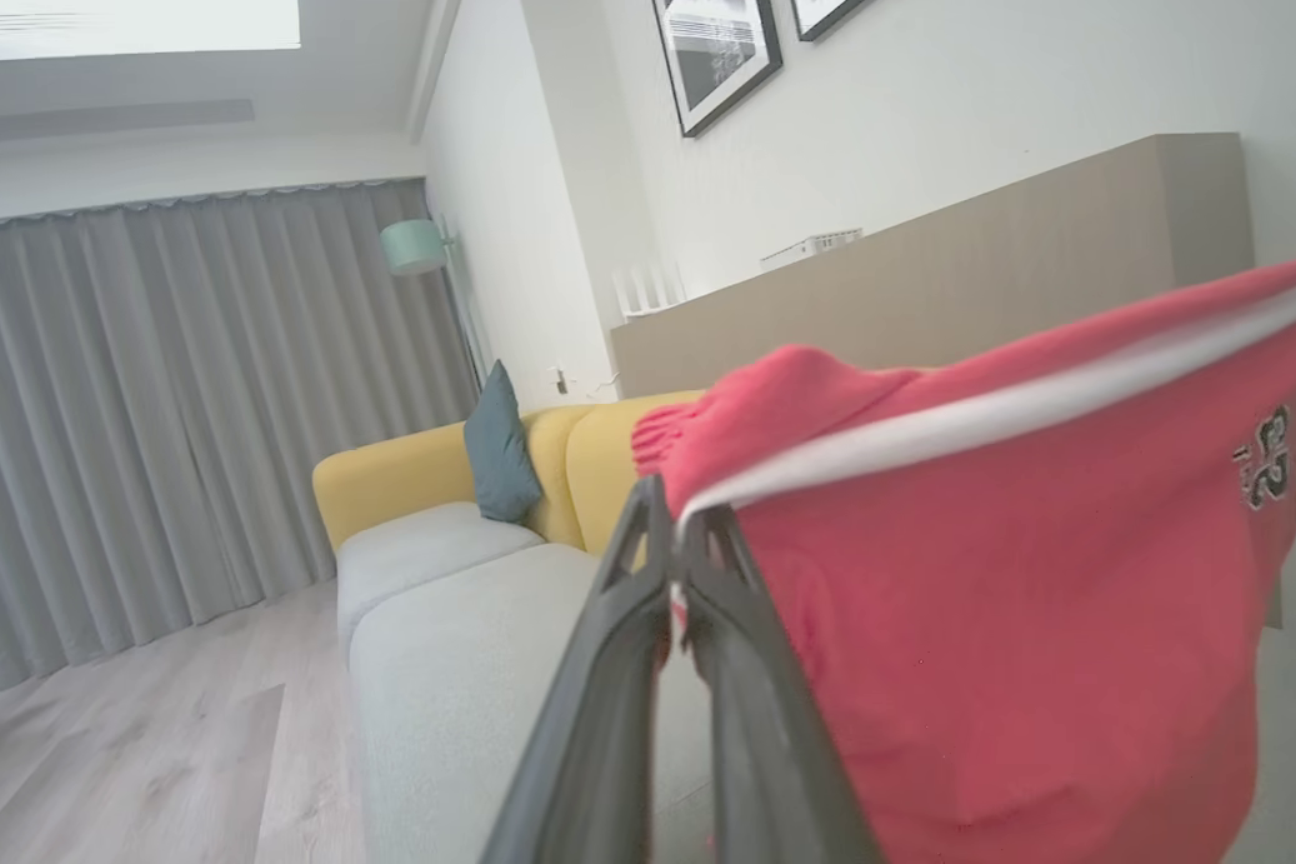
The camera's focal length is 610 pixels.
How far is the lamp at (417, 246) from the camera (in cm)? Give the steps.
Physical size: about 29.4 cm
Endpoints: (384, 253), (444, 241)
Size in pixels = sqrt((444 - 384)^2 + (253 - 241)^2) = 61 px
Depth = focal length * physical size / size in pixels = 610 * 29.4 / 61 = 294.0 cm
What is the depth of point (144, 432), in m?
2.927
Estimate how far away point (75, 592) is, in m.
2.778
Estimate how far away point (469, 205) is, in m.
2.919
